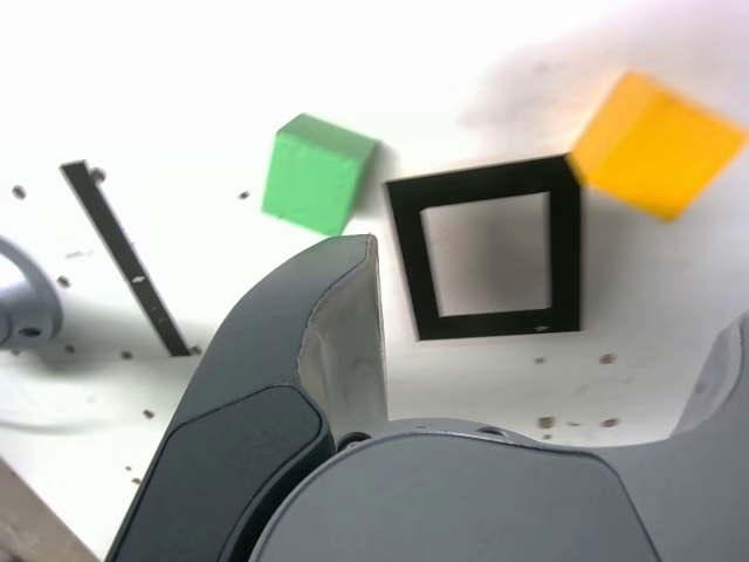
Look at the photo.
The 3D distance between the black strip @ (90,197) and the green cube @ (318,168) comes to 16.8 cm.
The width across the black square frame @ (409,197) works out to 9.4 cm.
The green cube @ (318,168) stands 4.0 cm high.
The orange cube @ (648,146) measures 5.2 cm across.
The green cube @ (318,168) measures 4.0 cm across.
